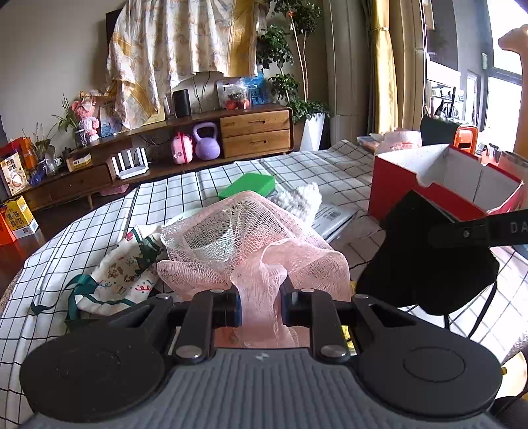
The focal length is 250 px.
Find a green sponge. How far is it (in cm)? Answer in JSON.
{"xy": [263, 183], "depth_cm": 44.6}
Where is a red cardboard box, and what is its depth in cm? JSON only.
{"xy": [451, 178], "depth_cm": 42.7}
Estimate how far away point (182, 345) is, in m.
0.06
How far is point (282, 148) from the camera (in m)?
1.70
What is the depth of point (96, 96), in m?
1.32
